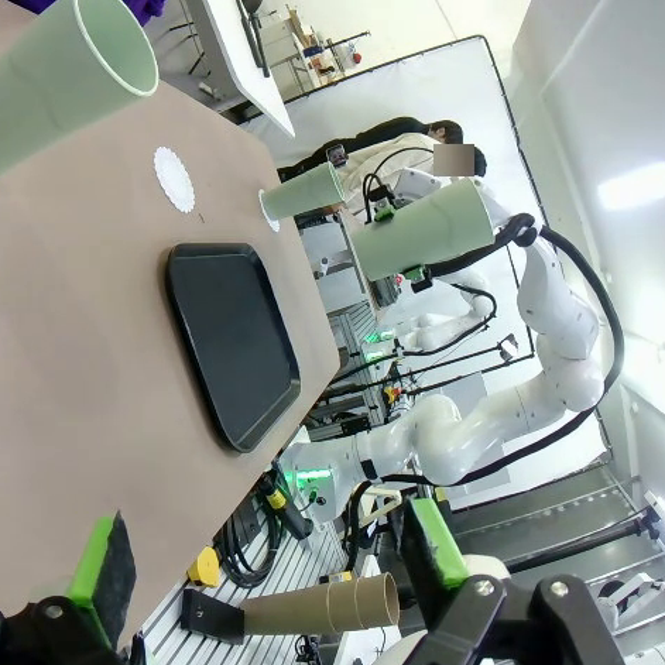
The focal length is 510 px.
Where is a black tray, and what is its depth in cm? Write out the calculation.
Pixel: (219, 287)
Edge pixels: (203, 244), (268, 431)
Span in pixels = √((268 - 203)² + (431 - 244)²) = 198 px
True span ≈ 27.8 cm
Depth = focal length · true span / span in pixels = 510 · 27.8 / 198 = 71.6 cm
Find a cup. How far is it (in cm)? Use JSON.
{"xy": [81, 64], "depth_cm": 22.6}
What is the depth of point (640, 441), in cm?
394.4
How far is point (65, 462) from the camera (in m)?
0.340
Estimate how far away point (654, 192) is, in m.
2.842
